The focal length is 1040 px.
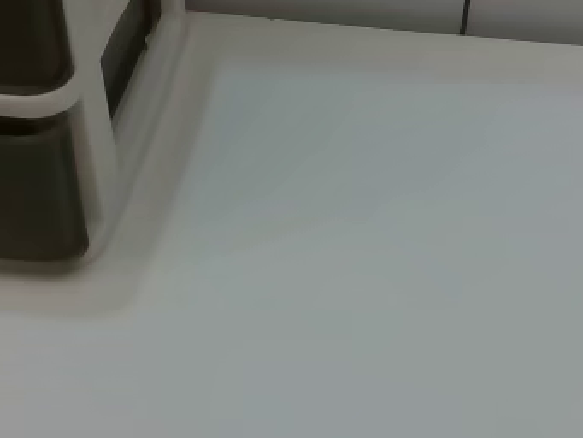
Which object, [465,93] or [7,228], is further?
[465,93]

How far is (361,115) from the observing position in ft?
2.08

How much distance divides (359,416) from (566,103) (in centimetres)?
28.2

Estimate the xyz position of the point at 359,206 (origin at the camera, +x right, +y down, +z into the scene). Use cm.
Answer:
(3.8, -0.7, 57.2)

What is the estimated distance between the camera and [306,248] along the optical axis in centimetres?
54.6

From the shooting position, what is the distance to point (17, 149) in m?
0.48

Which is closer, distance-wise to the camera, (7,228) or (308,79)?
(7,228)

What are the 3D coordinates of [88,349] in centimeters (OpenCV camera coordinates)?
(-9.5, 6.1, 49.2)

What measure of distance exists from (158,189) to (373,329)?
0.15m

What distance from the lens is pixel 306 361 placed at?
48.7 centimetres

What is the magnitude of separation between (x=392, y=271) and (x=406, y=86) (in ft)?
0.55

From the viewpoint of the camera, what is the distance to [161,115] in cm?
62.9

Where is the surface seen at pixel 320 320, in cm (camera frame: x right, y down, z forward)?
(1.4, 5.0, 50.8)

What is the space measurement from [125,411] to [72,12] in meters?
0.18

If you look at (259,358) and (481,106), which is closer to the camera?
(259,358)

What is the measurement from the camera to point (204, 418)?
0.46 m

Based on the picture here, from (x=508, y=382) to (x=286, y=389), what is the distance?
0.342ft

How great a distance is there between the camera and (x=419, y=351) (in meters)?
0.49

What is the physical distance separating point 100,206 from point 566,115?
0.957ft

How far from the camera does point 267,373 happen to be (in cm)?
48.2

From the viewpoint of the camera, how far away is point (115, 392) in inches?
18.62
